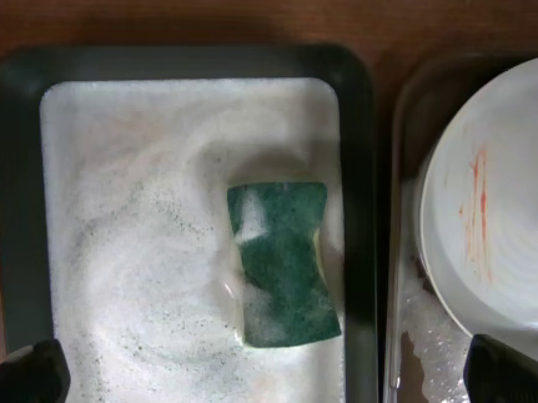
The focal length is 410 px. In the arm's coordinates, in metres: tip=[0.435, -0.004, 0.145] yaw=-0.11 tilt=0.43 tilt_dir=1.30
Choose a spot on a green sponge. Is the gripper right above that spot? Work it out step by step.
Green sponge: at (275, 208)
Going straight down, the gripper lands at: (250, 271)
Error right in the image ≈ 0.012 m
Error up in the image ≈ 0.035 m
Image right, in the arm's axes = (cos(yaw), sin(yaw)) = (cos(-0.11), sin(-0.11)) = (0.994, -0.110)
Image up, in the arm's axes = (-sin(yaw), cos(yaw)) = (0.110, 0.994)
Move = error right × image right + error up × image up = 0.012 × (0.994, -0.110) + 0.035 × (0.110, 0.994) = (0.016, 0.033) m
Target = tip + move = (0.435, -0.004) + (0.016, 0.033) = (0.451, 0.029) m
Length of the move = √(0.016² + 0.033²) = 0.037 m
Lined up (within 0.02 m)? 0.037 ≥ 0.02, so no
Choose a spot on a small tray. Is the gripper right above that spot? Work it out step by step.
Small tray: at (449, 77)
Going straight down, the gripper lands at: (250, 271)
Error right in the image ≈ 0.122 m
Error up in the image ≈ 0.115 m
Image right, in the arm's axes = (cos(yaw), sin(yaw)) = (cos(-0.11), sin(-0.11)) = (0.994, -0.110)
Image up, in the arm's axes = (-sin(yaw), cos(yaw)) = (0.110, 0.994)
Move = error right × image right + error up × image up = 0.122 × (0.994, -0.110) + 0.115 × (0.110, 0.994) = (0.134, 0.101) m
Target = tip + move = (0.435, -0.004) + (0.134, 0.101) = (0.569, 0.097) m
Length of the move = √(0.134² + 0.101²) = 0.168 m
Lined up (within 0.02 m)? 0.168 ≥ 0.02, so no
